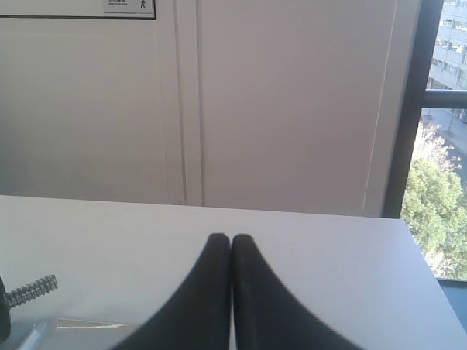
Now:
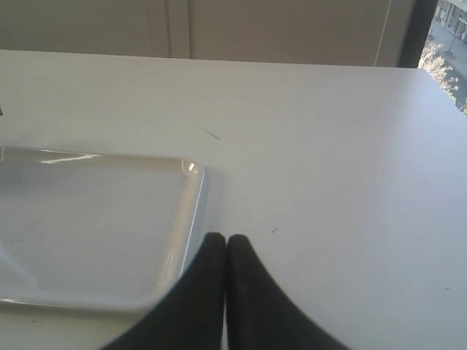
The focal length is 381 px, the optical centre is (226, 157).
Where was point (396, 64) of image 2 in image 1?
[381, 201]
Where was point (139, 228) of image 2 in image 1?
out of view
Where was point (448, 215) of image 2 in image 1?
out of view
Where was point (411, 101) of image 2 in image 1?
[386, 265]
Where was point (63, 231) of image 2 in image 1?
out of view
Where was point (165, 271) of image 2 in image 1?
out of view
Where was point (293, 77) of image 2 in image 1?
[288, 231]
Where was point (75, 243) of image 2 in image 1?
out of view
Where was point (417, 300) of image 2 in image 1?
out of view
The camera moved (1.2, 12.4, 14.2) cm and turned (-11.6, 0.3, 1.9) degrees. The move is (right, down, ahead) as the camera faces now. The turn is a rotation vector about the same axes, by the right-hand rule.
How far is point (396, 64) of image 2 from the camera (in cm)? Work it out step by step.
Same point in image 1: (381, 201)
Lens distortion: small
With the camera's turn undone = (381, 201) rotated by (11.6, -0.3, -1.9) degrees = (379, 118)
Shift in y = 118 - 64 = 54 px
Pixels from centre = 118 - 157 = -39 px
Depth = (focal length · move down - pixels from centre · move ahead) / shift = (381 · 12.4 - (-39) · 14.2) / 54 = (4724.4 - (-553.8)) / 54 = 5278.2 / 54 = 97.7 cm
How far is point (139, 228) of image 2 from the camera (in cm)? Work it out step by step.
Same point in image 1: out of view, so can't triangulate
Depth by eye ≈ 35.5 cm
